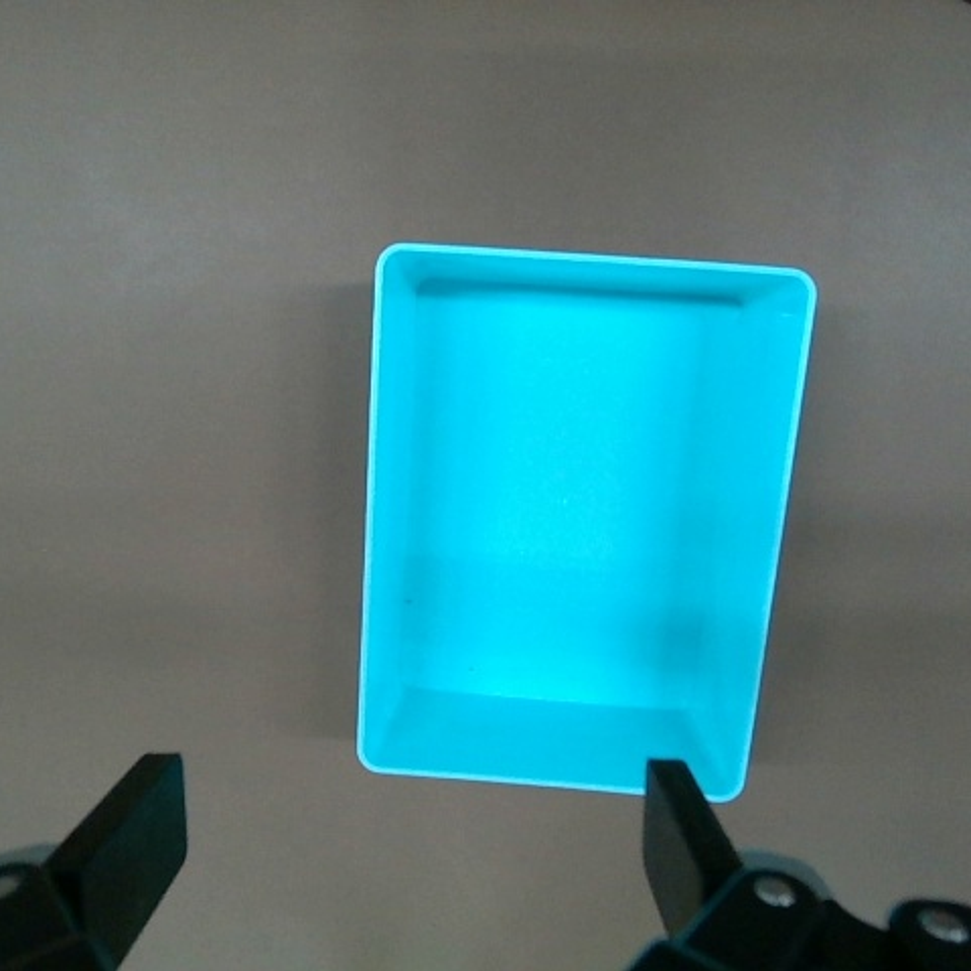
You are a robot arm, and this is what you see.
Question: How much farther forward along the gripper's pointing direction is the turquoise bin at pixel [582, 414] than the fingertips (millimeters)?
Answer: 386

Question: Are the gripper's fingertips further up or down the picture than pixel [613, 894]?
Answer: up

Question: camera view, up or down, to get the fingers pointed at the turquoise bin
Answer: up

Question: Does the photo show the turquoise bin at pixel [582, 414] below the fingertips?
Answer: no

